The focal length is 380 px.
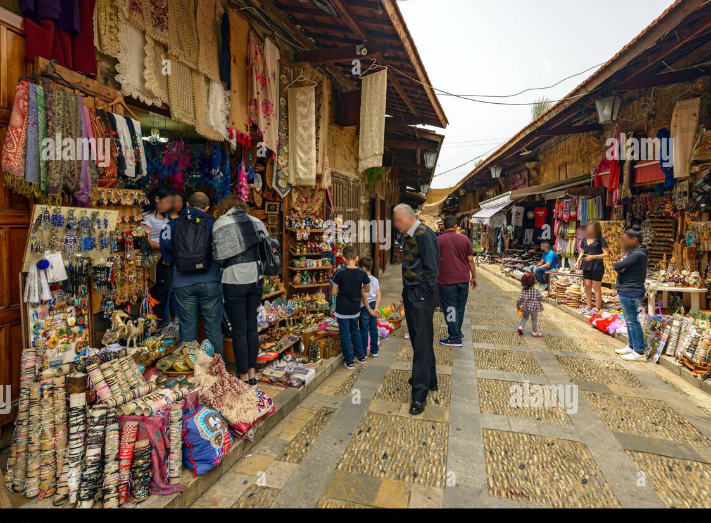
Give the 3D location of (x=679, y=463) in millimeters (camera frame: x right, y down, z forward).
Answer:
(2490, 1558, 2883)

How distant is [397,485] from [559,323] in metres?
6.03

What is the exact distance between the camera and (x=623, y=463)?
9.45 ft

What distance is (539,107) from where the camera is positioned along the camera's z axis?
19095 mm

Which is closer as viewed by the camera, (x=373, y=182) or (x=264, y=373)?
(x=264, y=373)

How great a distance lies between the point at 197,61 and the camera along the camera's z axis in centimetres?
404

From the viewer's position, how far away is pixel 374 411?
373cm

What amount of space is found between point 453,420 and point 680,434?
197 centimetres

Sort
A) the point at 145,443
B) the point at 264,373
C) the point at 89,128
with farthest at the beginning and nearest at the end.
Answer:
1. the point at 264,373
2. the point at 89,128
3. the point at 145,443

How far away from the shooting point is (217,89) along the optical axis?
4302mm

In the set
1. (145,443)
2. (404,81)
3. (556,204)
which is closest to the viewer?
(145,443)

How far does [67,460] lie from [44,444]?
6.7 inches

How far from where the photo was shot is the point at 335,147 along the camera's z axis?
25.9 ft

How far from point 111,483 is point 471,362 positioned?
4225 millimetres

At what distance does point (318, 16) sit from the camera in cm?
538

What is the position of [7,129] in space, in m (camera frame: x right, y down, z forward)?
(-2.46, -0.93, 2.67)

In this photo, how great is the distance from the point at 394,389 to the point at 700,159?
268 inches

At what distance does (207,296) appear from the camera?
3.73 m

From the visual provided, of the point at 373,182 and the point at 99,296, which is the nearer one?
the point at 99,296

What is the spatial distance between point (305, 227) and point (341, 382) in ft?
9.21

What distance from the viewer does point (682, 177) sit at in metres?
6.90

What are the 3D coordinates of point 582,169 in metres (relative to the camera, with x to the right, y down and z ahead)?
(6.32, -2.57, 10.46)

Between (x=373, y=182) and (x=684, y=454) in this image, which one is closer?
(x=684, y=454)
